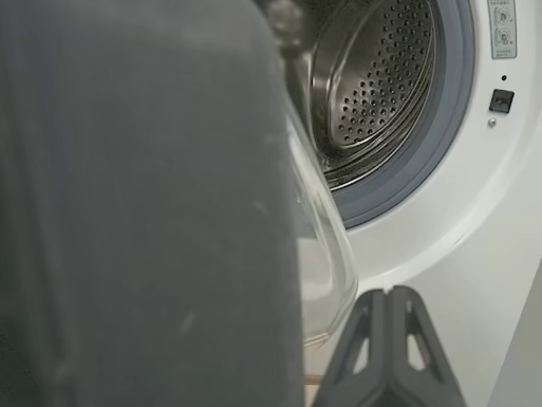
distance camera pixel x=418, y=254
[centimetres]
about 52.3 cm
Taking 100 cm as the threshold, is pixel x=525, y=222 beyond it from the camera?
no
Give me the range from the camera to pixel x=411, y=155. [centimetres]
about 48.1 cm
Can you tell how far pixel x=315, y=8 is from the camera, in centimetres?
about 67.8 cm
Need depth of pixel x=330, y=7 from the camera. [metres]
about 0.679 m
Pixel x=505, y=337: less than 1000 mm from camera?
yes
